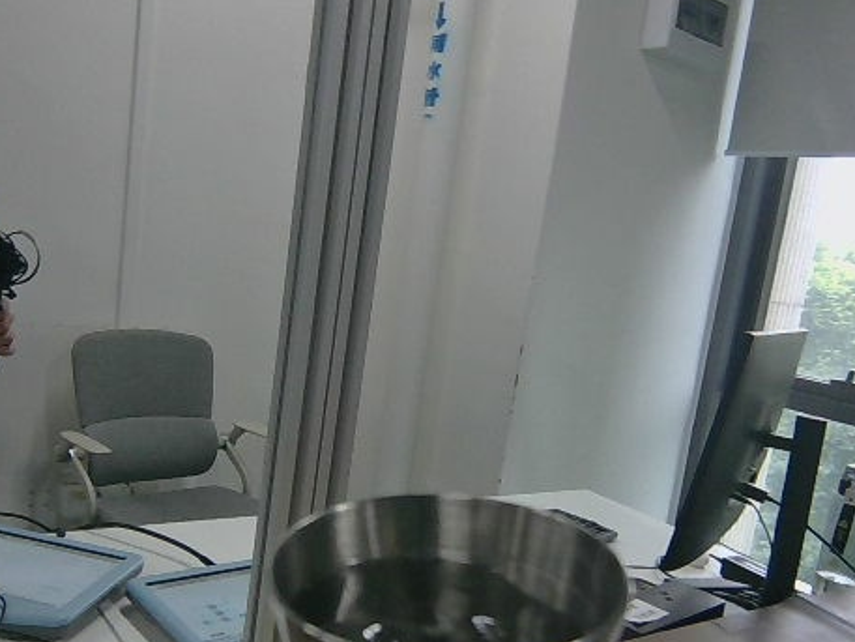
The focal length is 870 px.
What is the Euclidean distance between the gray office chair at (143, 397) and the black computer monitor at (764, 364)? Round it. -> 175 cm
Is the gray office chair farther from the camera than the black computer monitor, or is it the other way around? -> The gray office chair
